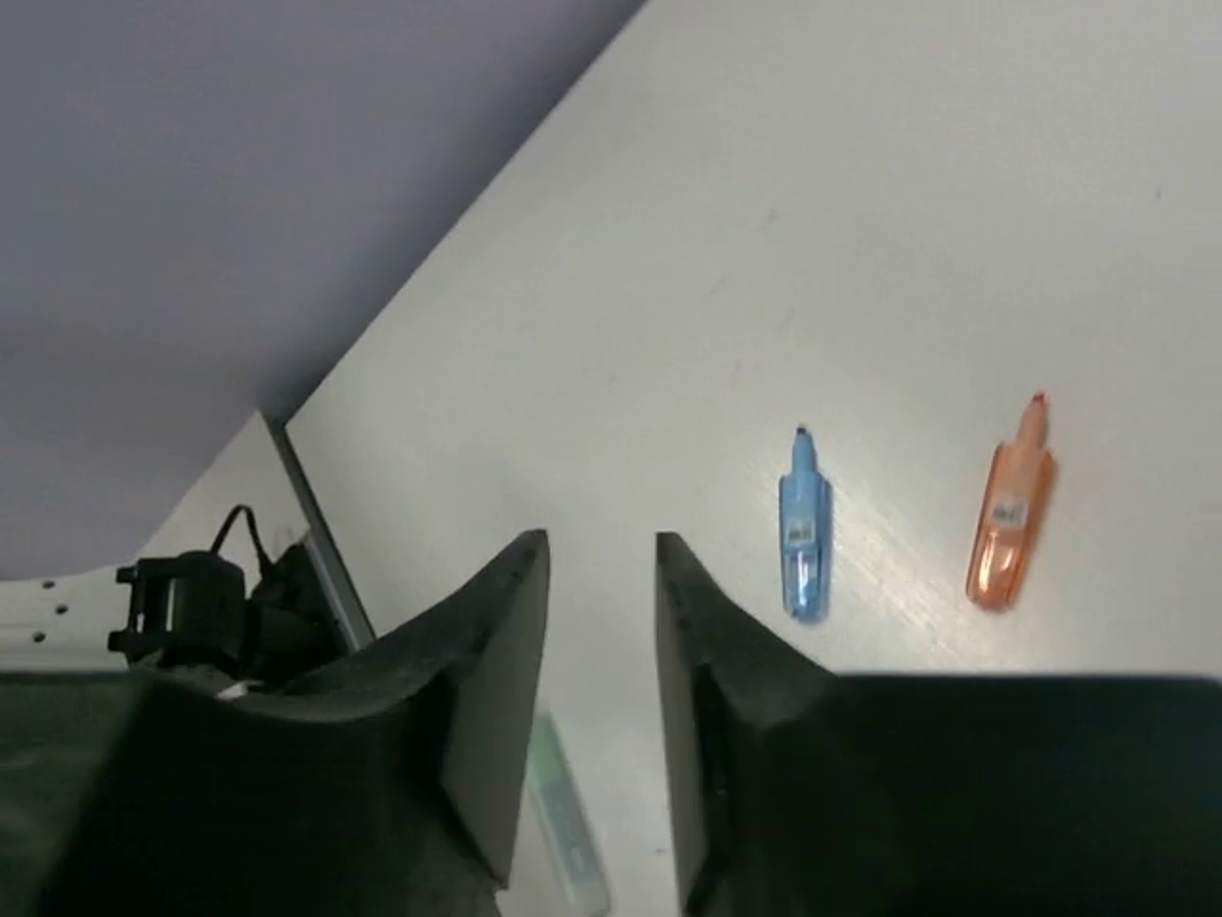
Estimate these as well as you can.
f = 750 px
### Roughly how long would you say the orange marker is? Give it in inches. Round it. Use a full sentence.
The maximum extent of the orange marker is roughly 5 in.

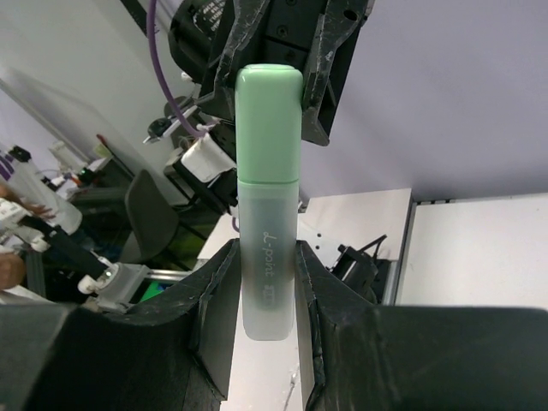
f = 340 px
### Roughly how long would you say the stubby green plastic marker is? Give it in inches. Round it. Use a full sentence.
The maximum extent of the stubby green plastic marker is roughly 5 in.

